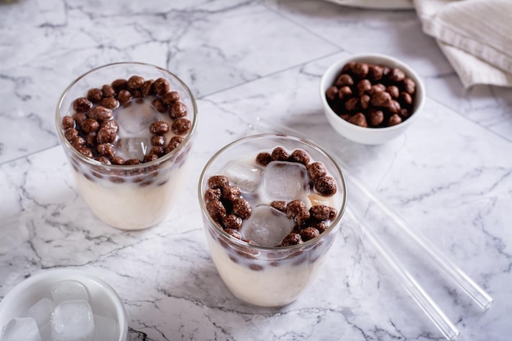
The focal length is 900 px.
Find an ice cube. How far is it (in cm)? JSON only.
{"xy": [267, 226], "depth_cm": 51.4}
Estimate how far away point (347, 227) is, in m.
0.604
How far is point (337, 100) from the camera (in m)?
0.646
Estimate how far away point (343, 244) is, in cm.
59.5
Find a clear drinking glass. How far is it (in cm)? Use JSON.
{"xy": [269, 262], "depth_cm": 50.0}
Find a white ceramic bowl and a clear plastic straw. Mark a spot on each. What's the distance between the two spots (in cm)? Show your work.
White ceramic bowl: pixel (364, 131), depth ≈ 62.3 cm
Clear plastic straw: pixel (391, 257), depth ≈ 58.7 cm
Gap in the image plane ≈ 8.5 cm
Depth gap = 62.3 − 58.7 = 3.6 cm
Straight-line distance = √(gap in the image plane² + depth gap²) = √(8.5² + 3.6²) = 9.2 cm
